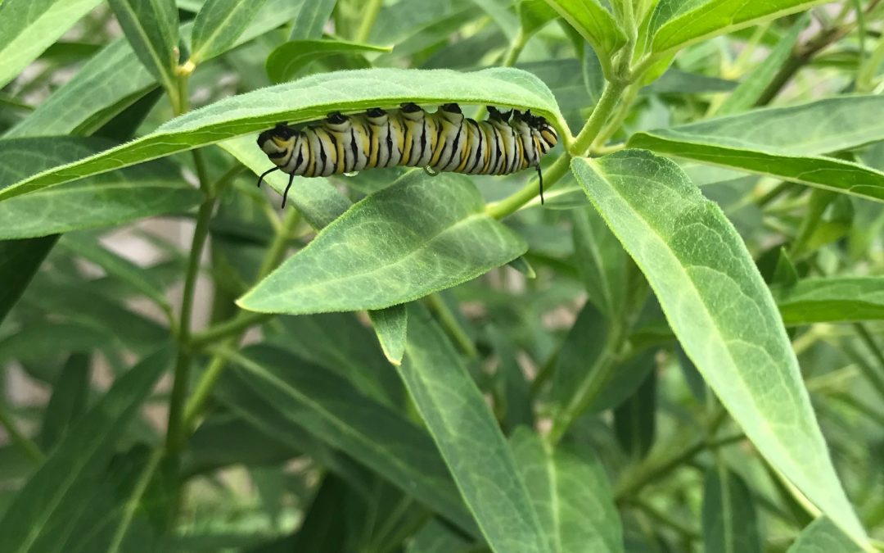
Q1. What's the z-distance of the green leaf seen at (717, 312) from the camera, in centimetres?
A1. 16.1cm.

